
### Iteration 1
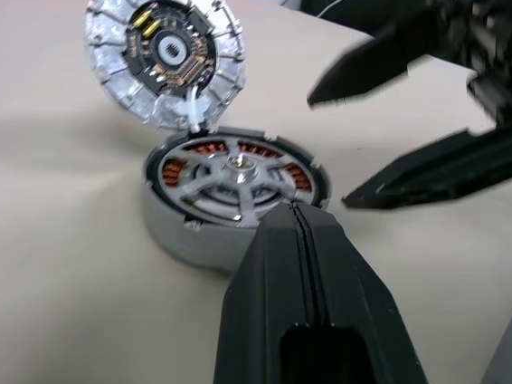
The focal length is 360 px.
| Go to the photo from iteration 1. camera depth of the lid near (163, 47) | 7.7 in. |

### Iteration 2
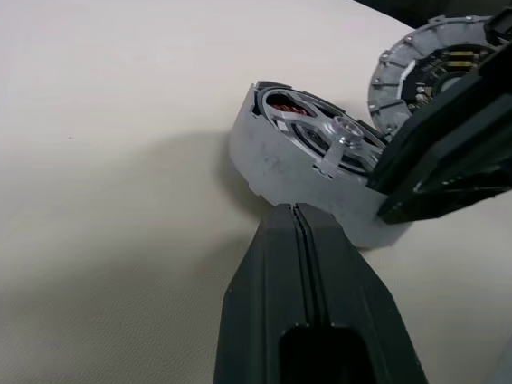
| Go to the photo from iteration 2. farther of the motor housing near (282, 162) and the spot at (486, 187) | The motor housing near (282, 162). |
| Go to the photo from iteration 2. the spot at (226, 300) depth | 2.6 in. |
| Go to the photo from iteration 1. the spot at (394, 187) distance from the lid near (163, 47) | 5.7 in. |
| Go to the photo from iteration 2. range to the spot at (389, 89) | 7.1 in. |
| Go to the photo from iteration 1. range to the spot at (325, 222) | 3.1 in. |
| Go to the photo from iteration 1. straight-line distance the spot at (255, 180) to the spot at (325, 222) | 3.8 in. |
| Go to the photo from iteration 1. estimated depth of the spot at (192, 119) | 7.9 in. |
